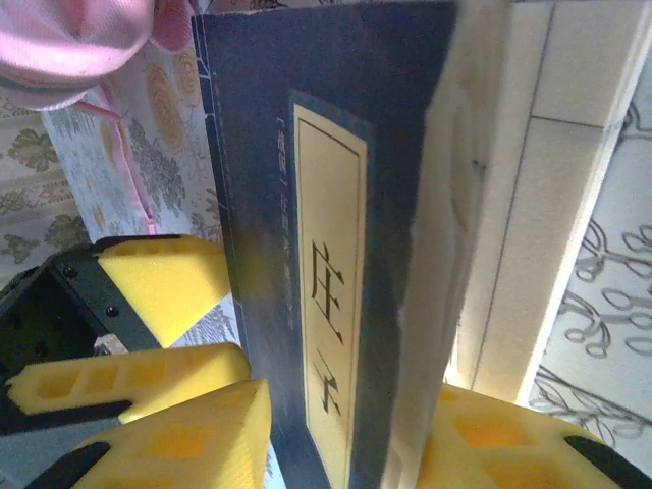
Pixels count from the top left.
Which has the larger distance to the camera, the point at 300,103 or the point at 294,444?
the point at 294,444

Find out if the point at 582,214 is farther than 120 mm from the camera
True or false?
false

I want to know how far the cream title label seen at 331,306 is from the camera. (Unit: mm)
approx. 83 mm

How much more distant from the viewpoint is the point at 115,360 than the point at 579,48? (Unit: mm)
approx. 57 mm

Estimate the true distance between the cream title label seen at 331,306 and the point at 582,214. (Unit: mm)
approx. 49 mm

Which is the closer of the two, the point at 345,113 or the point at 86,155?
the point at 345,113

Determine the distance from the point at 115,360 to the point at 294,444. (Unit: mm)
approx. 66 mm

